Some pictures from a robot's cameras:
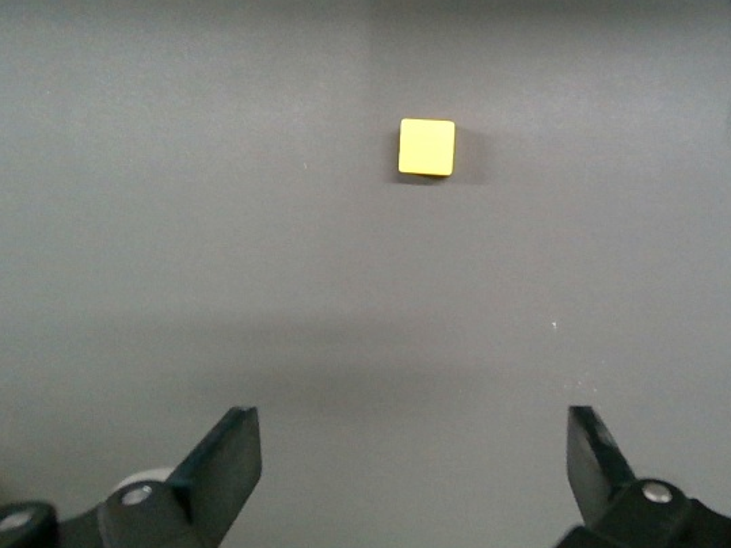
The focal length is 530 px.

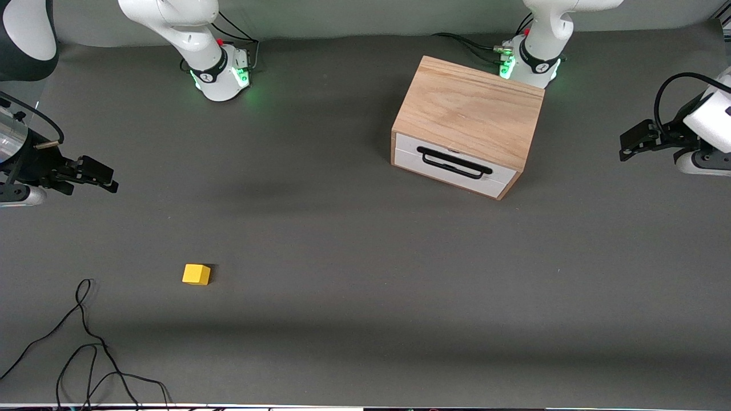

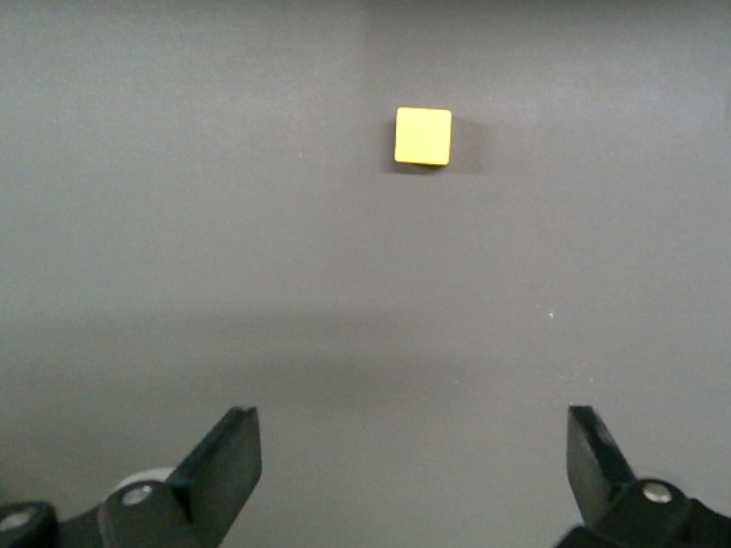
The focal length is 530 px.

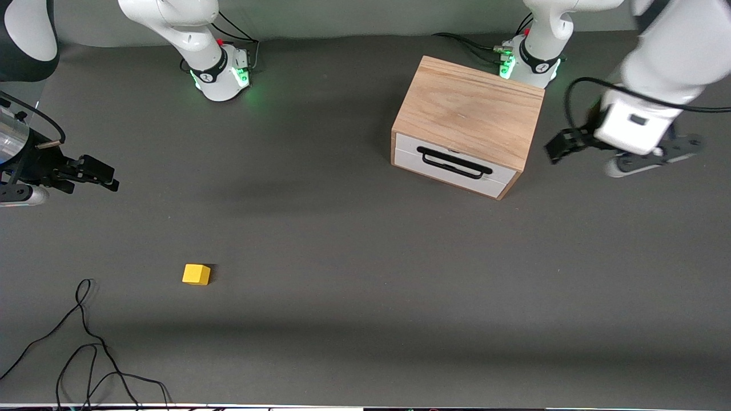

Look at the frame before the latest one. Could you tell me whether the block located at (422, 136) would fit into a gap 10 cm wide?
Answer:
Yes
